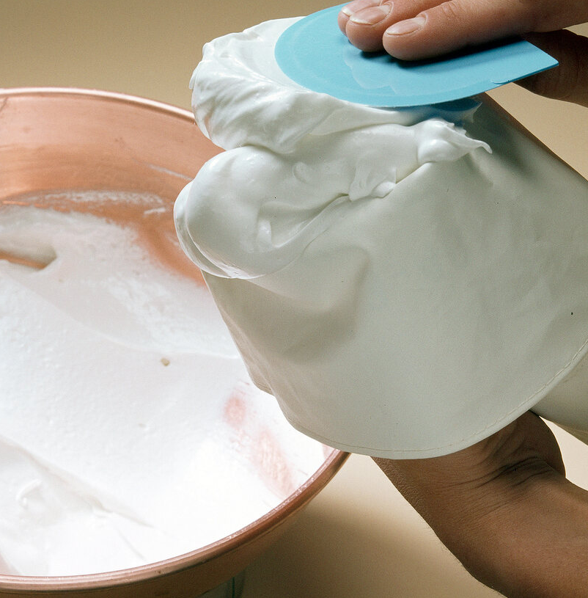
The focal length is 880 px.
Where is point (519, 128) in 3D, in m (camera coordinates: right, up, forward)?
(0.11, 0.09, 0.45)

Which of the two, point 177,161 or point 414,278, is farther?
point 177,161

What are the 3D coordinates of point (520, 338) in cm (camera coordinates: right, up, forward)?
(11, -2, 42)

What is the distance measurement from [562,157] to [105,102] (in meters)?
0.64

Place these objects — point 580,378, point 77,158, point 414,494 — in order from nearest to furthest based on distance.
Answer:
point 580,378 → point 414,494 → point 77,158

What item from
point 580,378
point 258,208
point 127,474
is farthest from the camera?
point 127,474

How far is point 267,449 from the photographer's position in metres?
0.72

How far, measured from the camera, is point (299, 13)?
1.20 meters

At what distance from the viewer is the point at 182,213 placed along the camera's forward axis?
388 millimetres

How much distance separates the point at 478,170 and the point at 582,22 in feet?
0.62

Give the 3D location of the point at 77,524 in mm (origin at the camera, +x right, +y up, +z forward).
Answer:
(-159, -166, 638)

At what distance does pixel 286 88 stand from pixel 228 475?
0.39 m

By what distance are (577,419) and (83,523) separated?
1.17ft

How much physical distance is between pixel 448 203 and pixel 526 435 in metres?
0.21

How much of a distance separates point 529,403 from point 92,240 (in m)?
0.53

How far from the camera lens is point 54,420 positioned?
72cm

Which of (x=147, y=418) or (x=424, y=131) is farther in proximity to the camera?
(x=147, y=418)

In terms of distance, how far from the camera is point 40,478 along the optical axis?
66cm

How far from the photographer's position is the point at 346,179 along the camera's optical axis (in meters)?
0.38

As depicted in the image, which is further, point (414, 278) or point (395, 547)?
point (395, 547)

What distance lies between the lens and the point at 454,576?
723 mm

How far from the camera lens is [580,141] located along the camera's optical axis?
117 centimetres

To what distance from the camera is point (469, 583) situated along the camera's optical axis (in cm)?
72
